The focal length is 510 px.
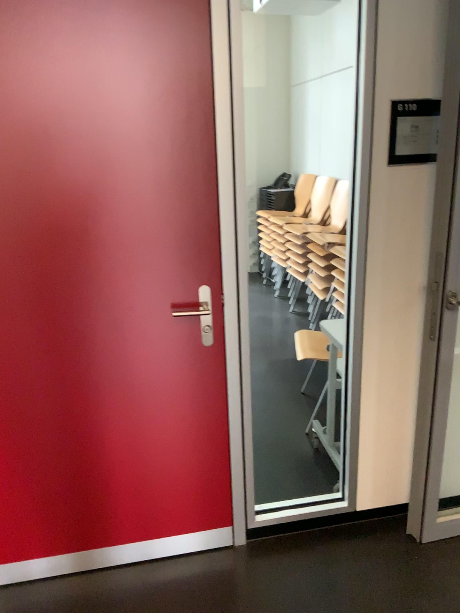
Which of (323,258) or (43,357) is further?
(323,258)

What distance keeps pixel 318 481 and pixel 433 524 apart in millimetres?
564

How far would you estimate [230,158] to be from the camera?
166cm

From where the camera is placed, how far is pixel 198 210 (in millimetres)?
1709

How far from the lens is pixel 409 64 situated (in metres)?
1.69

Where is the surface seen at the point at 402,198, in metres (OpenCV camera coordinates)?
(0.62, -0.36, 1.82)

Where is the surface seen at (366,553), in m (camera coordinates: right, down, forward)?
(0.55, 1.02, 2.05)

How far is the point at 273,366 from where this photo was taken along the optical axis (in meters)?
3.67

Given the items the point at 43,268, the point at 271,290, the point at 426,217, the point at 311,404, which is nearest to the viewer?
the point at 43,268

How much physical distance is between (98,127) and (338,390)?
1.40m

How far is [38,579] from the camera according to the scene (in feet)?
6.46

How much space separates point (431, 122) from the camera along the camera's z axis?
1744 mm

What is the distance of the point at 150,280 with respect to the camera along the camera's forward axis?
1732 mm

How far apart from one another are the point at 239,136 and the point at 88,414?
1.10m

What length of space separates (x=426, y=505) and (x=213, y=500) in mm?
852

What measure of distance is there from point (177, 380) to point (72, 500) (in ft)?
2.01

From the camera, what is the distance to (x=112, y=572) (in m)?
2.01

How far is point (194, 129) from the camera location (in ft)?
5.35

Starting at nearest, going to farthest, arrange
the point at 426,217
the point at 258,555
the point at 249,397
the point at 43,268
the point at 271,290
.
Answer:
the point at 43,268
the point at 426,217
the point at 258,555
the point at 249,397
the point at 271,290

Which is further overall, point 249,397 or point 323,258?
point 323,258

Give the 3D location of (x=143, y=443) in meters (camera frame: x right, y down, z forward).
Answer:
(-0.32, 0.54, 1.91)

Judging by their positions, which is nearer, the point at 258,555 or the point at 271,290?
the point at 258,555

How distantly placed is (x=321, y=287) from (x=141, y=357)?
2023mm
